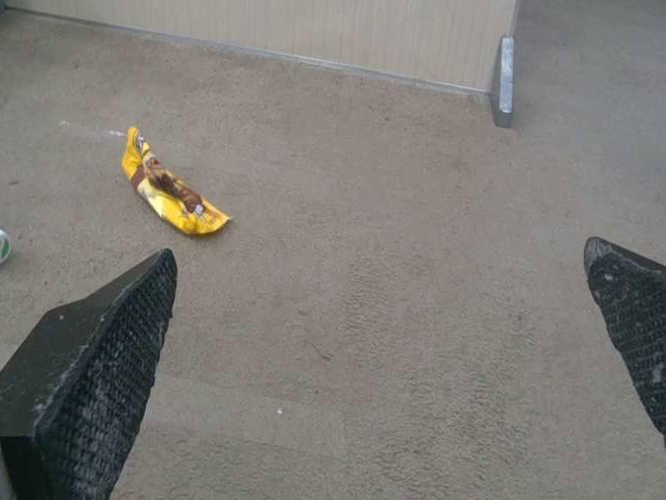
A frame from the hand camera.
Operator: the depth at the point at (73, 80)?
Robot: 102.1 centimetres.
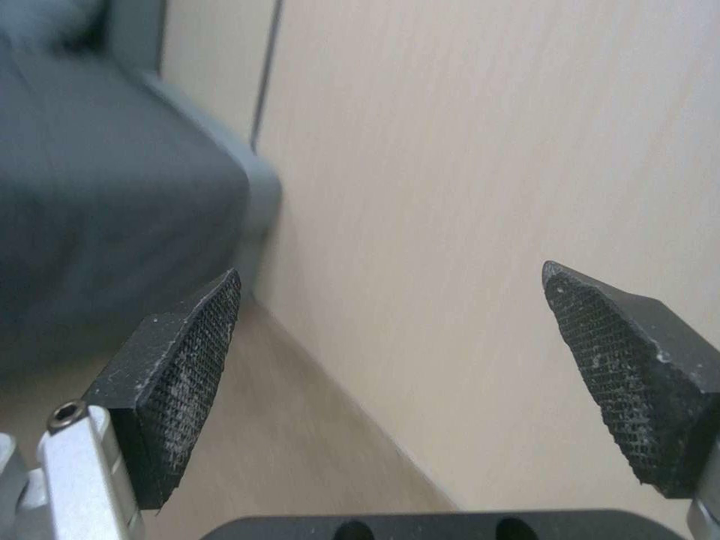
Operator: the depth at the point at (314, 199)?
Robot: 84.0 centimetres.
